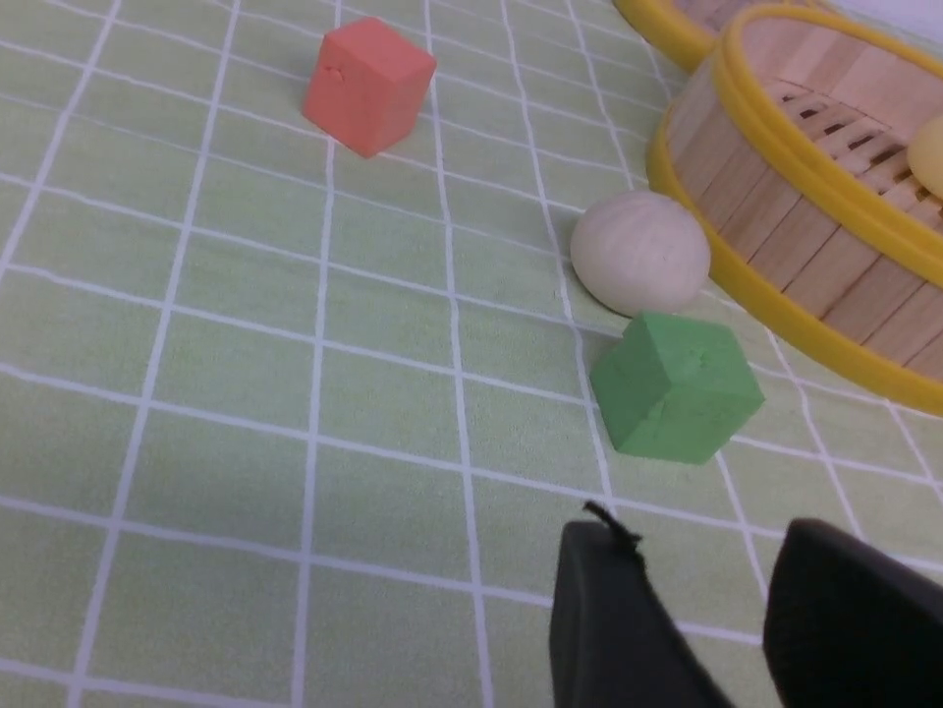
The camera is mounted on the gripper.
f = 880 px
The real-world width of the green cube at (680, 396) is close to 54 millimeters.
